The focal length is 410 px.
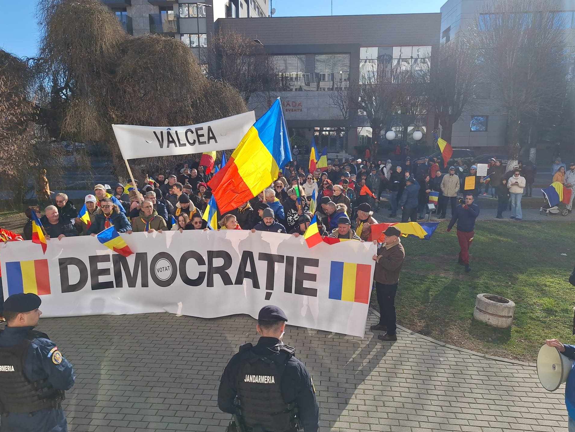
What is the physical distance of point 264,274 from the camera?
644cm

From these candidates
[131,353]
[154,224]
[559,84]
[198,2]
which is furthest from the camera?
[198,2]

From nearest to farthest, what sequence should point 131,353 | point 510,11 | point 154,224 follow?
point 131,353
point 154,224
point 510,11

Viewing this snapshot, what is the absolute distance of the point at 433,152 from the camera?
3614 centimetres

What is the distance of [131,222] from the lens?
877 centimetres

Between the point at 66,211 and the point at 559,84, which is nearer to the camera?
the point at 66,211

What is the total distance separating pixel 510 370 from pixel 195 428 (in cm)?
408

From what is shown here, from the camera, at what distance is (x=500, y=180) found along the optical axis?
47.0 ft

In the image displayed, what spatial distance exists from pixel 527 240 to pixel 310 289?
8641 mm

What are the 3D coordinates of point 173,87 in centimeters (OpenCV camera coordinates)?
(-426, -481, 1526)

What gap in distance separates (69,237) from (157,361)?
2.63 m

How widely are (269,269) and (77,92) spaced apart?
12149mm

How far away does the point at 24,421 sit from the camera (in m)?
3.13

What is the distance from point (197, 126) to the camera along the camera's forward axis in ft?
24.3

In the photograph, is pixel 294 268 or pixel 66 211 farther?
pixel 66 211

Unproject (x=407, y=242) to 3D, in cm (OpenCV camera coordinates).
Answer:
(349, 76, 1187)

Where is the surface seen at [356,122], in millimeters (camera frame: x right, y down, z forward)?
(6505, -8779, 38346)

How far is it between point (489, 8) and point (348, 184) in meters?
27.2

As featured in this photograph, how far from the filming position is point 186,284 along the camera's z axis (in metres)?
6.72

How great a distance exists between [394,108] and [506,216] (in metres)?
18.3

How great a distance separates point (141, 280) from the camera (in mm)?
6769

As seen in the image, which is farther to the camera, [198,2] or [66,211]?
[198,2]

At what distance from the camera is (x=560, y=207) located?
50.7 feet
